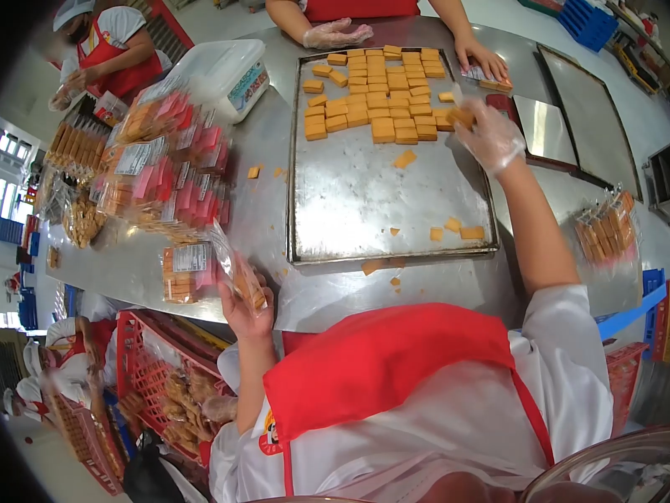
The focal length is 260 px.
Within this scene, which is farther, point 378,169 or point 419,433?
point 378,169

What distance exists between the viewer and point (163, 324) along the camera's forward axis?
3.622 ft

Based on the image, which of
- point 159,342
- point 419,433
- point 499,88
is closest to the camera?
point 419,433

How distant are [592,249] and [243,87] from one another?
0.74 metres

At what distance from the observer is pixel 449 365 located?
19.2cm

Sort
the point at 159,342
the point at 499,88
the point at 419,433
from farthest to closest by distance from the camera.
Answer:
the point at 159,342, the point at 499,88, the point at 419,433

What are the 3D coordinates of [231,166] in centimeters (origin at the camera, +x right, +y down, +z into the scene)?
(-20.8, -16.7, 46.2)

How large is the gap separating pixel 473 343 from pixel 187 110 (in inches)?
19.27

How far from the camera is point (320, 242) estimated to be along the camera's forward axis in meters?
0.38

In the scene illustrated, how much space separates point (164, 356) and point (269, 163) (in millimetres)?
1126

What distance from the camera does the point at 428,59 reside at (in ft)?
1.29

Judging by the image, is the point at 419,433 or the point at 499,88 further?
the point at 499,88

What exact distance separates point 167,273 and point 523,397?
549 mm

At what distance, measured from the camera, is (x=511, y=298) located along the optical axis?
35.0 centimetres

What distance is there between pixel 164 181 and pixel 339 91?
34.9 centimetres

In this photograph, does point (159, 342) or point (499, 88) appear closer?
point (499, 88)

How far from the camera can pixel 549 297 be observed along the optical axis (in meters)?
0.24

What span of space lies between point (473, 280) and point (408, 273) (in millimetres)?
109

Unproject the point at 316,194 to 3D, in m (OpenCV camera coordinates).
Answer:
(-0.030, -0.089, 0.398)

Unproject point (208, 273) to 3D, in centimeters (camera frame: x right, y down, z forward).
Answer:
(-22.6, 3.8, 41.5)

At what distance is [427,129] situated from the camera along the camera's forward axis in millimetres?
377

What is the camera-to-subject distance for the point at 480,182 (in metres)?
0.36

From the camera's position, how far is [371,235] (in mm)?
376
